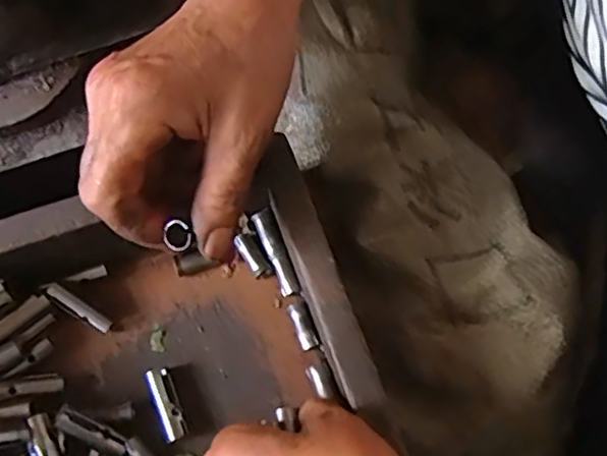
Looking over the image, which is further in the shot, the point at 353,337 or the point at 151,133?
the point at 353,337

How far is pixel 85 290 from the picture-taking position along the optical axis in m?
0.338

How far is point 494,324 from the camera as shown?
0.338 meters

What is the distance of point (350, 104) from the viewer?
0.361 meters

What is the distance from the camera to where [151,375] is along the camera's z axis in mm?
321

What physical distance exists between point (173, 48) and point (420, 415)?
22.0 cm

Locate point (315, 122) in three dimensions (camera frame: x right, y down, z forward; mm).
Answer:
(7, -60, 359)

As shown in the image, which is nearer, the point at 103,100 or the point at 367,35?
the point at 103,100

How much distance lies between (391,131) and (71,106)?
0.175m

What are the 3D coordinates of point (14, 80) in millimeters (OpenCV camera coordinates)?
(-151, -77, 330)

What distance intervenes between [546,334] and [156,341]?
0.207 metres

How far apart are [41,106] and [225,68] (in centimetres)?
13.6

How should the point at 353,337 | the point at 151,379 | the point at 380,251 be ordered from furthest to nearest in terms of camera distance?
the point at 380,251 → the point at 151,379 → the point at 353,337

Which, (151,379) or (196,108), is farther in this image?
(151,379)

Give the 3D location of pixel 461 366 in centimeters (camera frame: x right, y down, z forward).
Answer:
(8.4, 7.4, 33.6)

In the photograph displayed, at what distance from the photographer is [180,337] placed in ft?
1.113

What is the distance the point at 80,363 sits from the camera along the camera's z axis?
1.098ft

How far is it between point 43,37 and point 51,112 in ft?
0.128

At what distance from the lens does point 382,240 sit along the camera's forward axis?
0.357 m

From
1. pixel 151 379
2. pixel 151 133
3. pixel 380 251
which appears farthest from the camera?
pixel 380 251

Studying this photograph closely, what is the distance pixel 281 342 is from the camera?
0.340 m

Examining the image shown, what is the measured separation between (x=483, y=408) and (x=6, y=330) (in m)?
0.247

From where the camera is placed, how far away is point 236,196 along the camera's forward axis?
26.3cm
